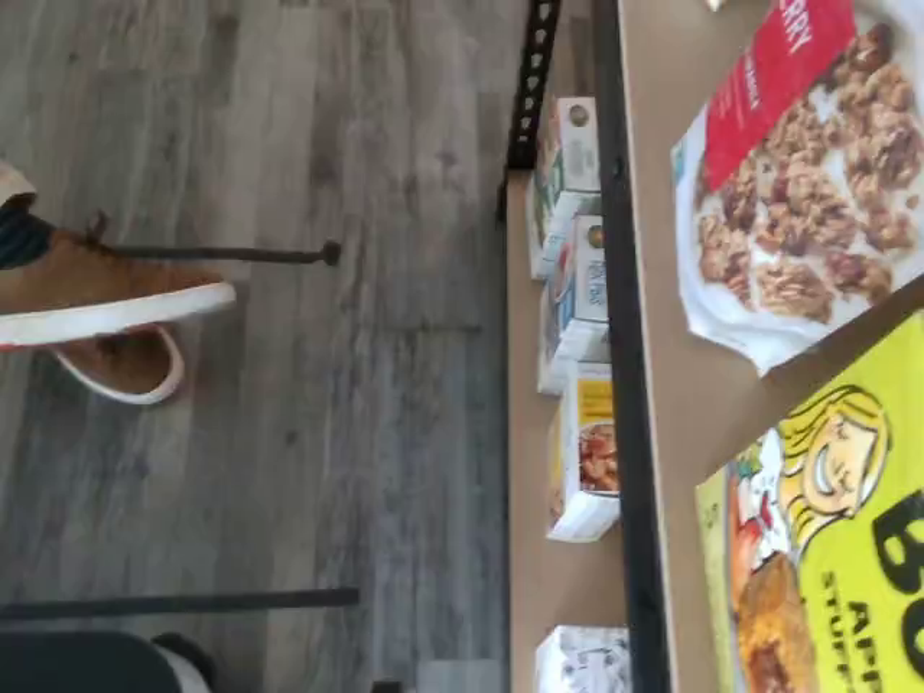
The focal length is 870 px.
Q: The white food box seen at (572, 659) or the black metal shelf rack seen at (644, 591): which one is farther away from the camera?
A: white food box
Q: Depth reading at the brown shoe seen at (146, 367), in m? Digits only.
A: 1.087
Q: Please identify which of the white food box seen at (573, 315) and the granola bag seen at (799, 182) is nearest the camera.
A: granola bag
